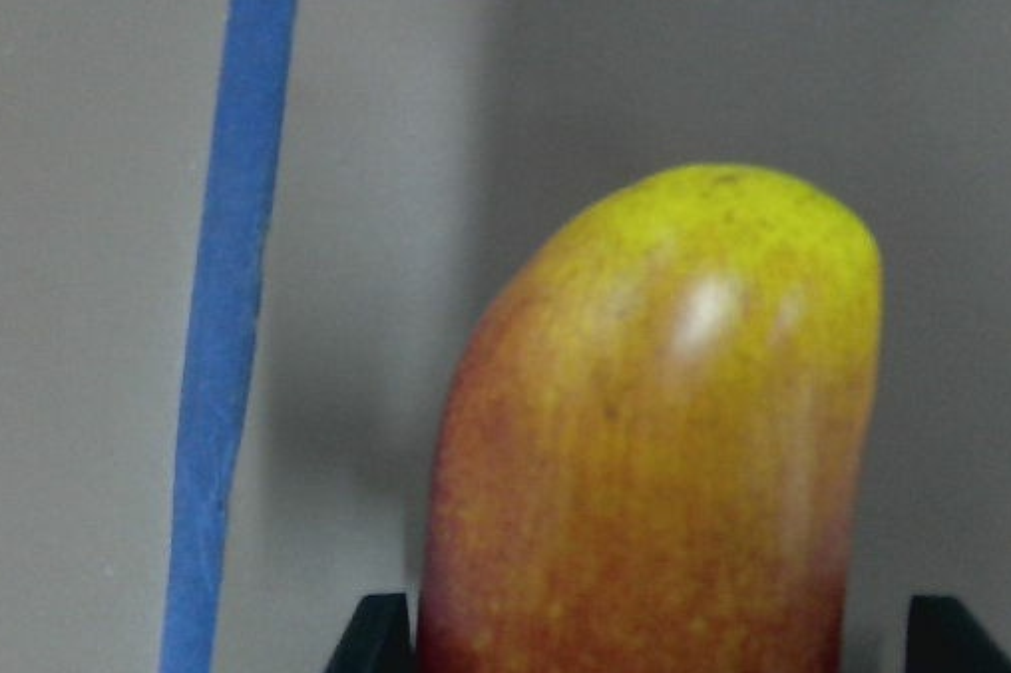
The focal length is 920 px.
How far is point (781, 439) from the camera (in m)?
0.11
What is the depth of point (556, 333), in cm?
11.5
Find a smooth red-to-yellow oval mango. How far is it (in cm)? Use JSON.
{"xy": [663, 397], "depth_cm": 11.0}
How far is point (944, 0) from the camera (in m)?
0.15
